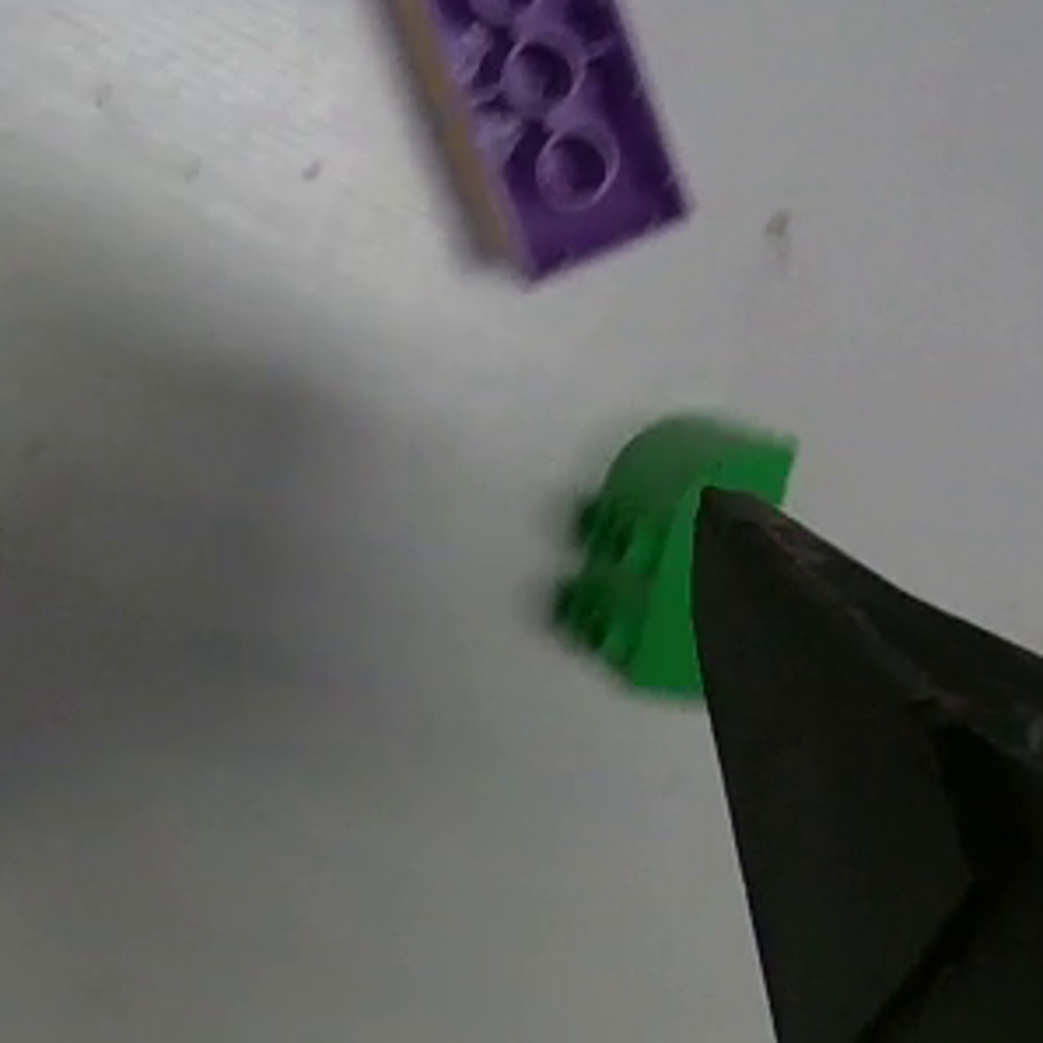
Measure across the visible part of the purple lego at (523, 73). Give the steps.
True size ≈ 3.3 cm
Edges: (438, 105), (629, 36)
Size in pixels = sqrt((629 - 438)^2 + (105 - 36)^2) = 203 px
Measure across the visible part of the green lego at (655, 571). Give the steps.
True size ≈ 4.7 cm
Edges: (616, 667), (717, 421)
Size in pixels = sqrt((717 - 616)^2 + (667 - 421)^2) = 266 px
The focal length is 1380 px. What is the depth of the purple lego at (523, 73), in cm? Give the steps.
Distance from the camera = focal length * true size / size in pixels = 1380 * 3.3 / 203 = 22.4 cm
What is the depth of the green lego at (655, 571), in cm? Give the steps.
Distance from the camera = focal length * true size / size in pixels = 1380 * 4.7 / 266 = 24.4 cm
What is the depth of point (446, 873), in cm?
26.2
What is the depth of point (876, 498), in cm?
27.1
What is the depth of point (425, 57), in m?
0.231
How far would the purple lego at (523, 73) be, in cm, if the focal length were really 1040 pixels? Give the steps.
Distance from the camera = focal length * true size / size in pixels = 1040 * 3.3 / 203 = 16.9 cm
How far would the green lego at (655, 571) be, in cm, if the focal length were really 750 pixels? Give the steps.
Distance from the camera = focal length * true size / size in pixels = 750 * 4.7 / 266 = 13.3 cm
